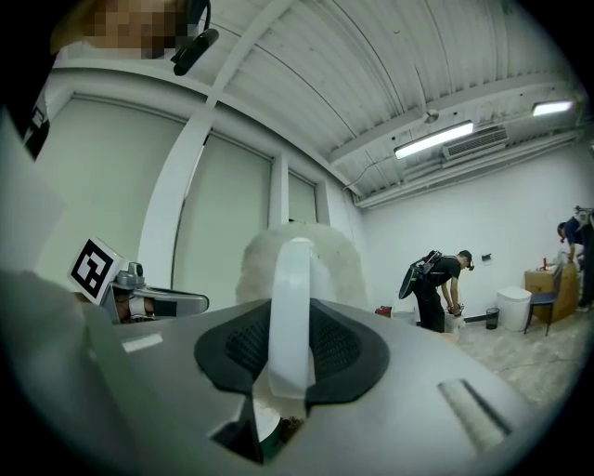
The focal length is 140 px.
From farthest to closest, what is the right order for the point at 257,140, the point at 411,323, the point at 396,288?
the point at 396,288
the point at 411,323
the point at 257,140

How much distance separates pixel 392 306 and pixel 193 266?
10.538ft

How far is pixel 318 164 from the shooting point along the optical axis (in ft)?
7.022

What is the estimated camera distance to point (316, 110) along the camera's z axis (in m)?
1.319

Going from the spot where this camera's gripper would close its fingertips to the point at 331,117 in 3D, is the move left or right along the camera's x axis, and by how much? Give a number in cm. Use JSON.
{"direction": "right", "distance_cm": 43.4}

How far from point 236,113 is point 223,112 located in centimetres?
15.6

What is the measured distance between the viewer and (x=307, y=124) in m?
1.510

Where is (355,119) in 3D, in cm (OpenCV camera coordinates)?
(73.0, -144.7, 139.9)

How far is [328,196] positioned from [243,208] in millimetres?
1305

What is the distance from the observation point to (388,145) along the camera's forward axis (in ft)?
5.605

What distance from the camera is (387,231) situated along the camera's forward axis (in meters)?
2.642

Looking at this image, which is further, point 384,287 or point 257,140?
point 384,287

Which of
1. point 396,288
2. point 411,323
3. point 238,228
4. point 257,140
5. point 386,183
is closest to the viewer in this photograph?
point 238,228

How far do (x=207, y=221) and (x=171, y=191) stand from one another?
14.57 inches

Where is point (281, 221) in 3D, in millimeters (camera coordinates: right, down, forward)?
(-147, -121, 1331)

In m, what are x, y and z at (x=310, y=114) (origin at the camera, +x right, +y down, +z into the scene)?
(0.161, -1.436, 1.381)

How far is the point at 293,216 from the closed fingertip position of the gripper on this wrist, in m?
1.687

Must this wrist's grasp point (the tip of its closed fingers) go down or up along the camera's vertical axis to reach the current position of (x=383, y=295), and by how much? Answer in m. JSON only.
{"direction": "down", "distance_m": 1.183}

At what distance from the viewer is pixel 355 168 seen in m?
2.298

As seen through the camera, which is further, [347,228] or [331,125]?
[347,228]

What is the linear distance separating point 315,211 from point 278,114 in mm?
1401

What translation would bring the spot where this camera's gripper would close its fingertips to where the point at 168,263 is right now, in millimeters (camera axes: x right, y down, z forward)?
(-802, 131, 582)

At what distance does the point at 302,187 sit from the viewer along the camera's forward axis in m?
2.032

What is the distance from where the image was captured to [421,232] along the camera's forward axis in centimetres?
214.8

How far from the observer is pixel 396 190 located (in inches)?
86.81

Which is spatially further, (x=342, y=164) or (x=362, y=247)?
(x=362, y=247)

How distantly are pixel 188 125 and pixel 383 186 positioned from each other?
3.460 m
